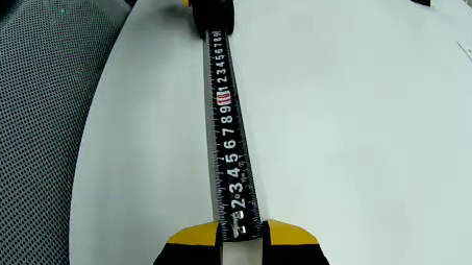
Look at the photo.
the numbered blade at pixel (239, 218) camera range: 114 mm
width of the numbered blade at pixel (239, 218): 25 mm
